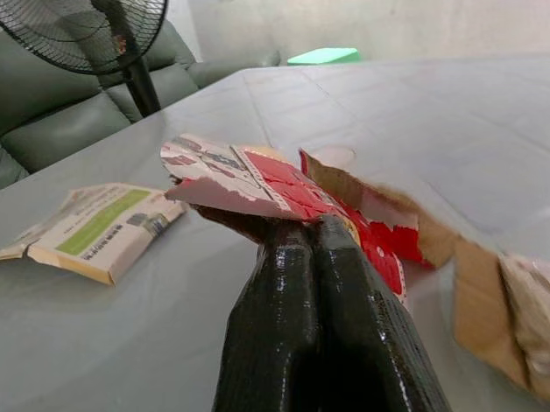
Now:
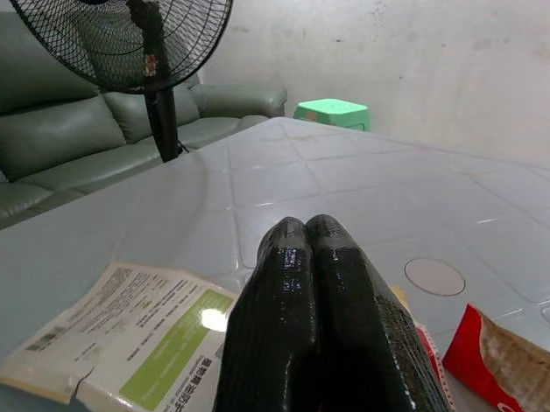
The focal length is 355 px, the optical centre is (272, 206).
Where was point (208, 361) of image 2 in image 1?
[120, 226]
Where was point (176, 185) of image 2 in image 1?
[140, 137]
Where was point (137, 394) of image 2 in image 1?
[67, 248]
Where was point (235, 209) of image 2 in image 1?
hidden
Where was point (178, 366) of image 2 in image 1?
[98, 231]
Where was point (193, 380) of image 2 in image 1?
[107, 238]
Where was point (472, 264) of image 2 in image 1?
[368, 143]
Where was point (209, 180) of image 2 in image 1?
[168, 128]
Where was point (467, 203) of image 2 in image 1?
[390, 101]
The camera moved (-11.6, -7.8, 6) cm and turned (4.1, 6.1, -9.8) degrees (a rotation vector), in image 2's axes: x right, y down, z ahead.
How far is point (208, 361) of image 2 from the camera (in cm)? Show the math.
Match in image 1: (120, 226)
Lens distortion: small
Corrected for the turn = (120, 226) rotated by (-4.1, -6.1, 9.8) degrees = (69, 222)
Shift in x = 69 − 208 = -139 px
Pixels from centre = 69 − 272 = -203 px
Depth = (focal length × move right − pixels from centre × move ahead) / shift = (355 × (-11.6) − (-203) × 6) / (-139) = (-4118 − (-1218)) / (-139) = -2900 / (-139) = 20.9 cm
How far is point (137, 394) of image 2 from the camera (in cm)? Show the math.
Match in image 1: (67, 248)
Lens distortion: small
Corrected for the turn = (67, 248) rotated by (-4.1, -6.1, 9.8) degrees = (4, 236)
Shift in y = 236 − 394 = -158 px
Pixels from centre = 236 − 206 = 30 px
Depth = (focal length × move down − pixels from centre × move ahead) / shift = (355 × (-7.8) − 30 × 6) / (-158) = (-2769 − 180) / (-158) = -2949 / (-158) = 18.7 cm
